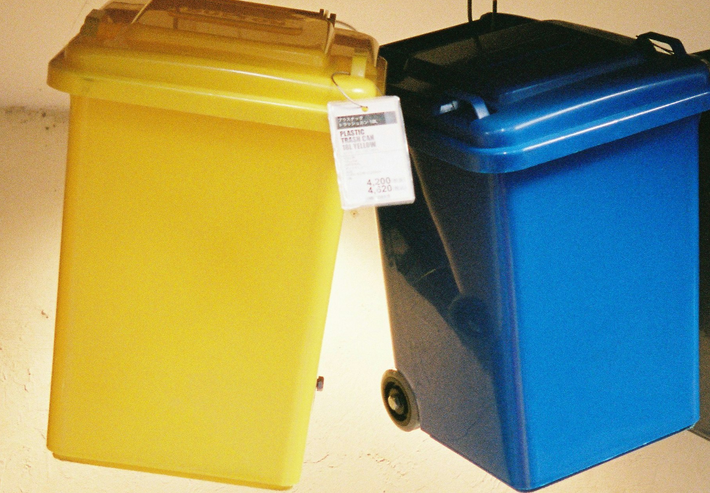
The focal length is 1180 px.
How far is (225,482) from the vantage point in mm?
1603

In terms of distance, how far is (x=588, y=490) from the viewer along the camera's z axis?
111 inches

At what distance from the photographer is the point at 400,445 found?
268 cm

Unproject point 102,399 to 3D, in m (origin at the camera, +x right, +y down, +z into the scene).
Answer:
(-0.34, 0.21, 1.59)

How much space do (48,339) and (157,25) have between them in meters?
1.11

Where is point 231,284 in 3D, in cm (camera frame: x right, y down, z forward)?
(-16, 5, 158)

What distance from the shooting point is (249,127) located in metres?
1.55

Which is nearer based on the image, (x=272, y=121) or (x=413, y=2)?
(x=272, y=121)

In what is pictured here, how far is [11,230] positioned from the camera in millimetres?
2560

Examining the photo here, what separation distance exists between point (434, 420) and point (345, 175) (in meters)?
0.57

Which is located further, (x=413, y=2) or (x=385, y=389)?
(x=413, y=2)

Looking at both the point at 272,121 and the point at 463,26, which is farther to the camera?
the point at 463,26

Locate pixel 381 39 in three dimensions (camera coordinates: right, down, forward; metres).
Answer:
(0.06, -0.46, 2.69)

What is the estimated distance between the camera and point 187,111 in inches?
59.9

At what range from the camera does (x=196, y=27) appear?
1.62 m

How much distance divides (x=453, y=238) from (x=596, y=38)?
0.41m

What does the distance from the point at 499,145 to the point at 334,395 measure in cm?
122

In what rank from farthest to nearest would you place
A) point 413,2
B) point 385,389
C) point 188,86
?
point 413,2, point 385,389, point 188,86

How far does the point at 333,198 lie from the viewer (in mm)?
1570

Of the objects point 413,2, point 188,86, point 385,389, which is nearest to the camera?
point 188,86

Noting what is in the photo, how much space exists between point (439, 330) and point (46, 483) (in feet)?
3.44

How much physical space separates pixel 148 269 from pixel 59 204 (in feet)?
3.61

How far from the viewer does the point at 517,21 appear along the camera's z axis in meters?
2.00
